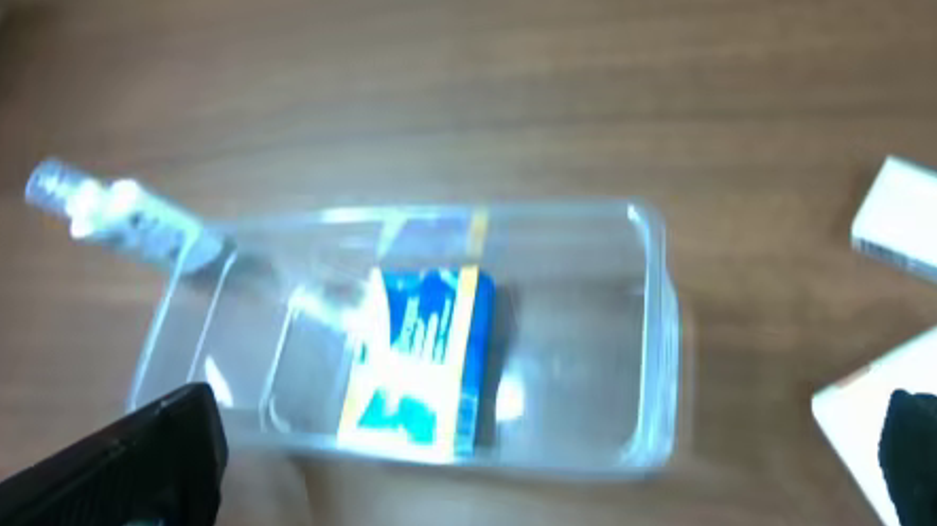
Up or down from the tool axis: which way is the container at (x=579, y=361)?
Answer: down
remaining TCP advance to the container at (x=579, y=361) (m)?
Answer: 0.263 m
